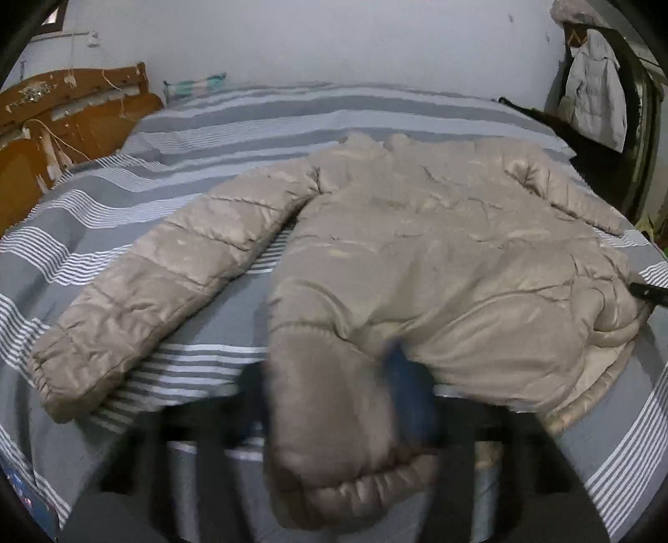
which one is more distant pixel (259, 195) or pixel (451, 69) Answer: pixel (451, 69)
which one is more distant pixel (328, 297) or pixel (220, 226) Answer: pixel (220, 226)
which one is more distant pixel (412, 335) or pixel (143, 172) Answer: pixel (143, 172)
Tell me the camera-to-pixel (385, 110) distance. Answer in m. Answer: 0.804 metres
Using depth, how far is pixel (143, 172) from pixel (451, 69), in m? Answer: 1.752 metres
